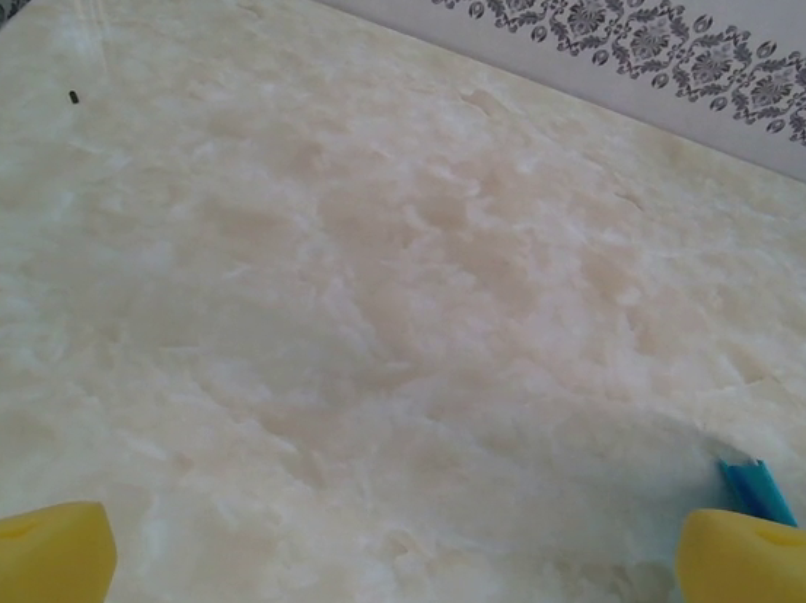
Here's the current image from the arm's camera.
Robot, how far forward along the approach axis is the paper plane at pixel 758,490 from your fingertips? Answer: 0.210 m
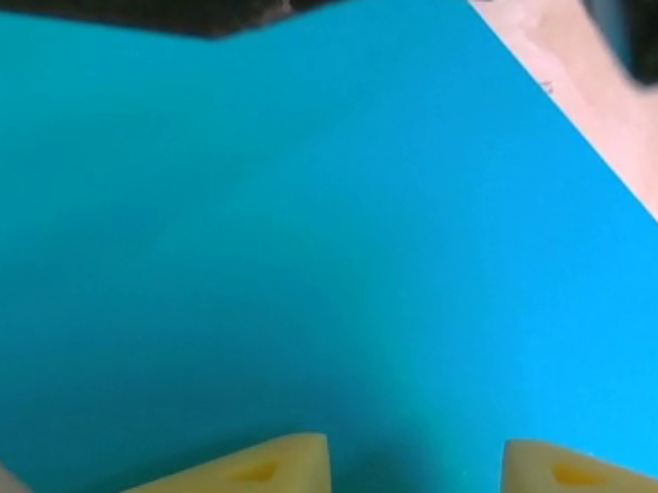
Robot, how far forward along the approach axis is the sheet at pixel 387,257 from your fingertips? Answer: 0.029 m
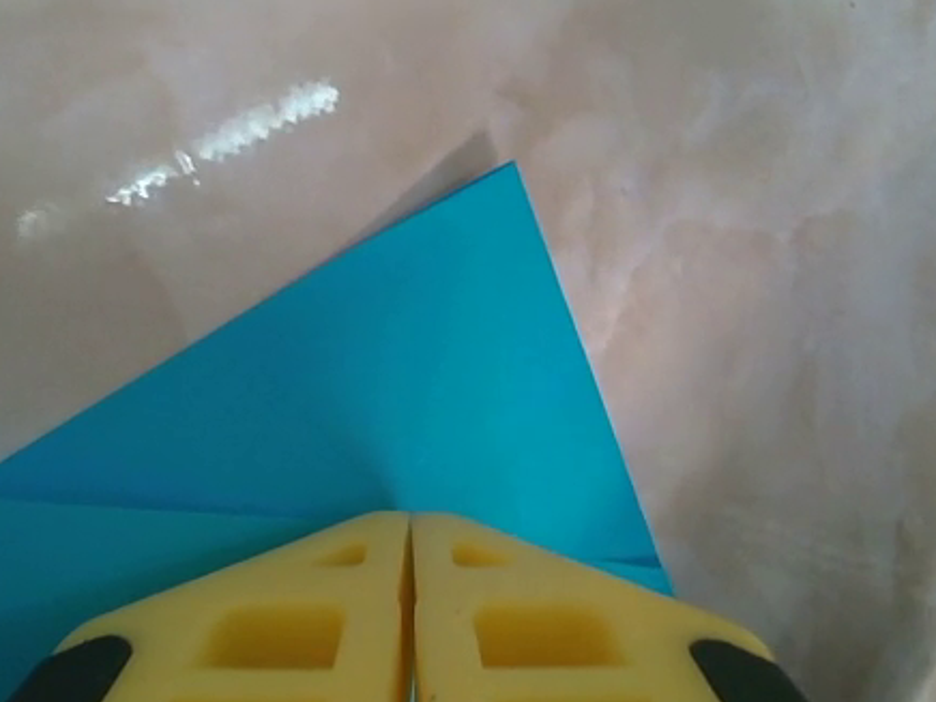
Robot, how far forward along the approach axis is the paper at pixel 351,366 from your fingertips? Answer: 0.007 m
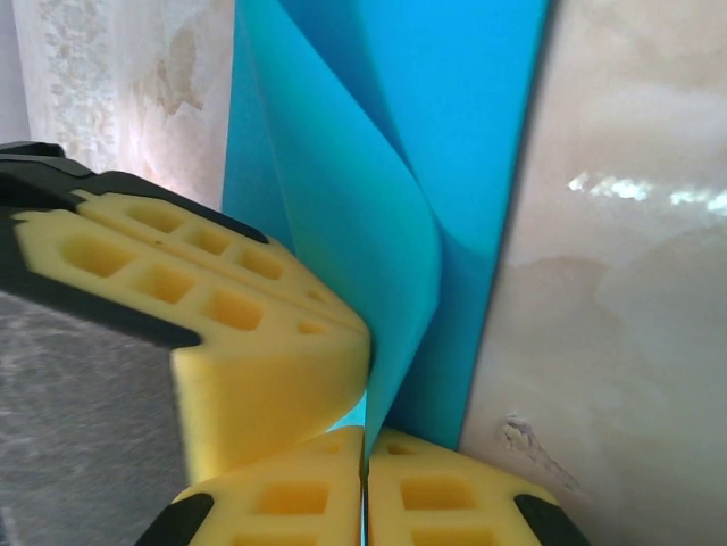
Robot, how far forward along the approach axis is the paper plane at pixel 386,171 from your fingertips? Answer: 0.013 m
